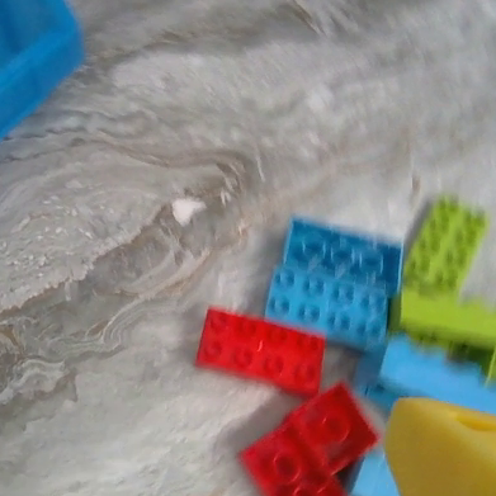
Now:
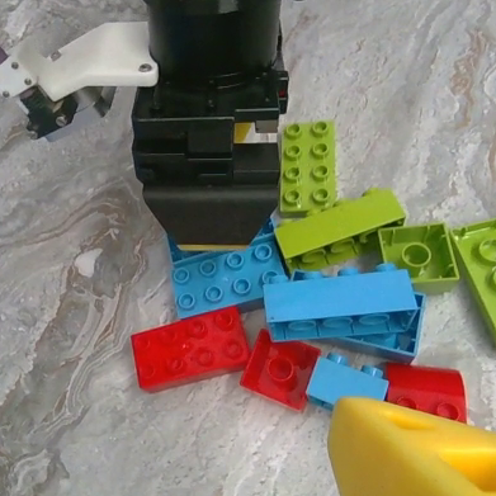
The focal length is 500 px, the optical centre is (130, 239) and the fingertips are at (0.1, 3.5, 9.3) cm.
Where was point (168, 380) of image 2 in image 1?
[229, 367]
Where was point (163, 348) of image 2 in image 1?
[239, 336]
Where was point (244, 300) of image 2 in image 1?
[337, 336]
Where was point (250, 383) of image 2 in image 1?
[298, 418]
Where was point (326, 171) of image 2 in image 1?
[463, 262]
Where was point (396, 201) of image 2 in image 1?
out of view
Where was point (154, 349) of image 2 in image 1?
[229, 332]
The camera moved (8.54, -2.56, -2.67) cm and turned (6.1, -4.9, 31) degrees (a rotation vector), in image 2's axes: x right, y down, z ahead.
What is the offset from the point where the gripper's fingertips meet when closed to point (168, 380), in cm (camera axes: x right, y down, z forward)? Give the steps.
Same point in image 1: (229, 367)
Lens distortion: small
Corrected for the turn = (229, 367) rotated by (-6.1, 4.9, -31) degrees = (345, 341)
Disparity in x = 345 - 168 = 177 px
Pixels from centre = 345 - 130 = 215 px
Depth = (focal length * move right - pixels from centre * move ahead) / disparity = (500 * 8.54 - 215 * (-2.67)) / 177 = (4270 - (-574.05)) / 177 = 4844.05 / 177 = 27.4 cm
Right of the camera = (x - centre x) * depth / focal length = (168 - 130) * 27.4 / 500 = 2.1 cm
Down from the camera = (y - centre y) * depth / focal length = (380 - 239) * 27.4 / 500 = 7.7 cm
Offset = (right, down, depth) - fingertips = (2.1, 7.7, 27.4) - (0.1, 3.5, 9.3) = (2.0, 4.2, 18.1) cm
Between the fingers? no
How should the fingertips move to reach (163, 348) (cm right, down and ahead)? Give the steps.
Same point in image 1: (239, 336)
Lens distortion: small
Corrected for the turn = (239, 336) rotated by (-6.1, 4.9, -31) degrees = (336, 307)
Disparity in x = 336 - 163 = 173 px
Pixels from centre = 336 - 130 = 206 px
Depth = (focal length * move right - pixels from centre * move ahead) / disparity = (500 * 8.54 - 206 * (-2.67)) / 173 = (4270 - (-550.02)) / 173 = 4820.02 / 173 = 27.9 cm
Right of the camera = (x - centre x) * depth / focal length = (163 - 130) * 27.9 / 500 = 1.8 cm
Down from the camera = (y - centre y) * depth / focal length = (348 - 239) * 27.9 / 500 = 6.1 cm
Offset = (right, down, depth) - fingertips = (1.8, 6.1, 27.9) - (0.1, 3.5, 9.3) = (1.7, 2.6, 18.6) cm
Between the fingers? no
